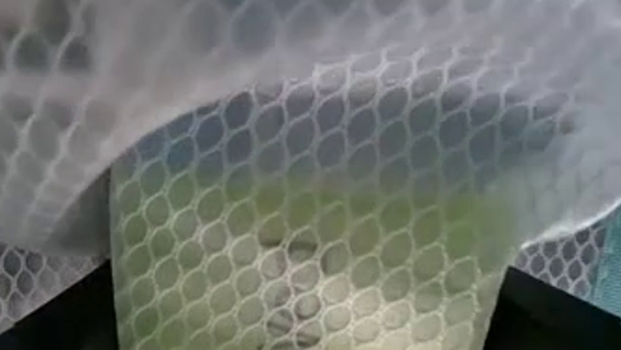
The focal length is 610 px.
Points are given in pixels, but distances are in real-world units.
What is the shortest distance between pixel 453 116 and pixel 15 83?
2.28 inches

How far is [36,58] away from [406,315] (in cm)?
6.0

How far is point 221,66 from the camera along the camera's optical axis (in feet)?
0.248

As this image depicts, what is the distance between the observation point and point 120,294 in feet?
0.265

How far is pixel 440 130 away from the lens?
0.272 ft

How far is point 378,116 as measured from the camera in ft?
0.264

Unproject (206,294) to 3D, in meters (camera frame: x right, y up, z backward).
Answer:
(-0.014, -0.016, -0.080)

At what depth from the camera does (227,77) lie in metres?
0.076

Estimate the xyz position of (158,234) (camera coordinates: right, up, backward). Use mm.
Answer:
(-20, -8, -80)

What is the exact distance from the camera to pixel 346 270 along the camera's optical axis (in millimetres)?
83

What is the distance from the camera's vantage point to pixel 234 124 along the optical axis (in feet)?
0.256

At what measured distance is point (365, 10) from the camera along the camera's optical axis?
74 mm

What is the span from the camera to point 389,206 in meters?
0.083

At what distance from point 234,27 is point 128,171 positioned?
0.077 feet

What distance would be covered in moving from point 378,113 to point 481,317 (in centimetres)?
3.2

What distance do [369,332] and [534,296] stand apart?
0.024 metres

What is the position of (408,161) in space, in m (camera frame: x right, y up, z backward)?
(0.013, 0.002, -0.083)
